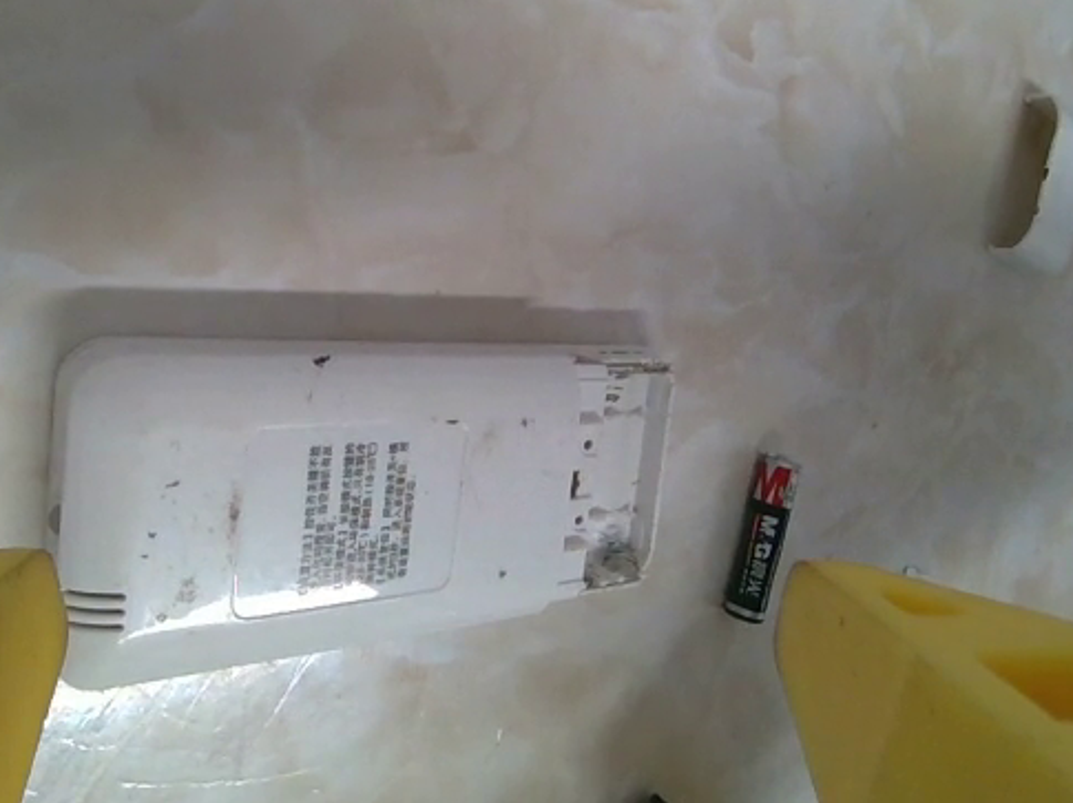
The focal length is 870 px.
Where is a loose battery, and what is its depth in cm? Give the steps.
Location: (762, 507)
Edge pixels: (741, 620), (780, 456)
Size in the image = sqrt((780 - 741)**2 + (620 - 456)**2) = 169 px
Real size ~ 4.4 cm
Distance = focal length * real size / size in the image = 870 * 4.4 / 169 = 22.7 cm
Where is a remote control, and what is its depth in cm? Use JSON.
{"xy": [363, 507], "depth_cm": 14.8}
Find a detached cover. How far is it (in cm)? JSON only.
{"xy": [1038, 180], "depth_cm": 29.5}
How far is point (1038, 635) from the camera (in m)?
0.072
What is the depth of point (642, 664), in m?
0.215
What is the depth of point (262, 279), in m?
0.153
